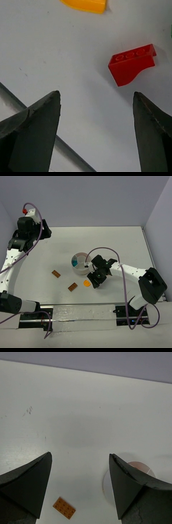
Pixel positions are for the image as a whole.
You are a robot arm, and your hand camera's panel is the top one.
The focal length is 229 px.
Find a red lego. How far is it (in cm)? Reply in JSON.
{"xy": [131, 64], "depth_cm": 15.7}
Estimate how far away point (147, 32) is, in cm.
15.7
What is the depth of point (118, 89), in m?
0.190
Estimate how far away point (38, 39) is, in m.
0.185
